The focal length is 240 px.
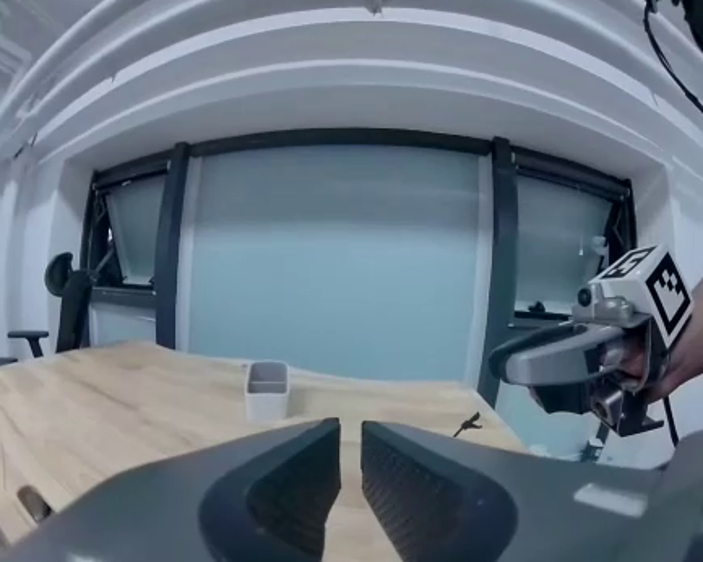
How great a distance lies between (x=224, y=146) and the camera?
121.3cm

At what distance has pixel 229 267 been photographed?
1.25 m

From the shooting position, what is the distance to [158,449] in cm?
29.3

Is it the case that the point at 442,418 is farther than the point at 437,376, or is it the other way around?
the point at 437,376

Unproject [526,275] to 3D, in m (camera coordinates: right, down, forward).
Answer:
(0.977, -0.047, 1.208)

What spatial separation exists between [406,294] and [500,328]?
1.540 ft

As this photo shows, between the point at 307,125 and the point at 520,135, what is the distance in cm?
104.3

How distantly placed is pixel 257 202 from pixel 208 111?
51.6cm

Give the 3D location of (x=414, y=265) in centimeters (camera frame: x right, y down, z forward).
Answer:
(30.2, -7.6, 115.4)

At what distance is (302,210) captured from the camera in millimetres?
1215

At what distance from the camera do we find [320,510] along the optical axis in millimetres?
80

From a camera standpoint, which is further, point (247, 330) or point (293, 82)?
point (247, 330)

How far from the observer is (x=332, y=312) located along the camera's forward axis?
1.18 metres

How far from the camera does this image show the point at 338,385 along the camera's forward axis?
2.230 ft

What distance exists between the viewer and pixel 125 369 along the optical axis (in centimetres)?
57.0

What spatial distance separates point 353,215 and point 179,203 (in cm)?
101.2

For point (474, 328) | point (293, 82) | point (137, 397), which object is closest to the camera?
point (137, 397)

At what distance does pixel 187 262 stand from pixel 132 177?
814 millimetres

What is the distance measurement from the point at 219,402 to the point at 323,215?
0.95 metres

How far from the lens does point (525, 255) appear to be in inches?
47.02

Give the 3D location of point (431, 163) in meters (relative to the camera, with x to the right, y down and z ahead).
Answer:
(0.401, -0.601, 1.164)

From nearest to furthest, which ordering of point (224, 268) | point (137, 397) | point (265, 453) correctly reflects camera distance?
point (265, 453), point (137, 397), point (224, 268)
